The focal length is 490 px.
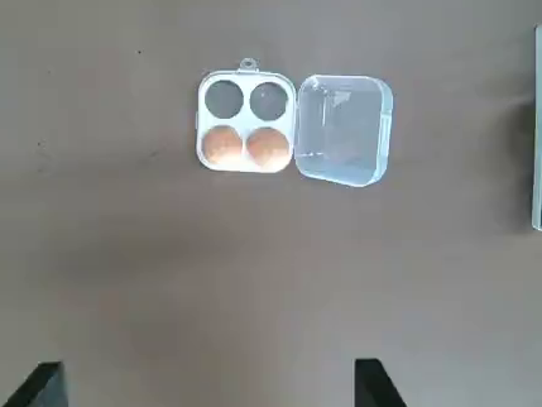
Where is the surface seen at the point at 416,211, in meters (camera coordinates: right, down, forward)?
(0.163, 0.009, 0.561)

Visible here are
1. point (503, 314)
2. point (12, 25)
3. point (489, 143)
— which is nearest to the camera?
point (12, 25)

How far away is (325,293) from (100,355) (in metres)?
0.278

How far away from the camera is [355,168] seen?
0.462 metres

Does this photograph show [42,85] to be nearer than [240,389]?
Yes

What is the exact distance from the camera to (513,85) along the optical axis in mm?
539

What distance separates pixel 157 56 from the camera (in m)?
0.514

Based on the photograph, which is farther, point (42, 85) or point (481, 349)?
point (481, 349)

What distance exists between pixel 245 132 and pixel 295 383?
1.014ft

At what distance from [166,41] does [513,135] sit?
0.393m

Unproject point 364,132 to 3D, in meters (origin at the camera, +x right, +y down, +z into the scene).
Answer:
(0.086, -0.066, 0.459)

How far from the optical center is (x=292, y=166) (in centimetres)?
54.0

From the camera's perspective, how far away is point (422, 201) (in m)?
0.560

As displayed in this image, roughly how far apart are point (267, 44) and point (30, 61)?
0.255 m

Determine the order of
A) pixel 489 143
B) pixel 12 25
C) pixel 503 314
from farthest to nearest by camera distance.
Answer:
pixel 503 314, pixel 489 143, pixel 12 25

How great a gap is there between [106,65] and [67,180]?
0.442 ft

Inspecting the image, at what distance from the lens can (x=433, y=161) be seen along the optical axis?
55.1 centimetres

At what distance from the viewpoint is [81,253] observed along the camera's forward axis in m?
0.550

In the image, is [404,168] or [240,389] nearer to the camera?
[404,168]

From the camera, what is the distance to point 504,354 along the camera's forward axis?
605 mm

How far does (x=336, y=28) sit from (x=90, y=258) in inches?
14.71

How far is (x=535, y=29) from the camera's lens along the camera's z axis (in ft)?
1.731

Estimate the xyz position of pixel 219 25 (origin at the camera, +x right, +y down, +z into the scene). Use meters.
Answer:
(-0.055, -0.188, 0.511)
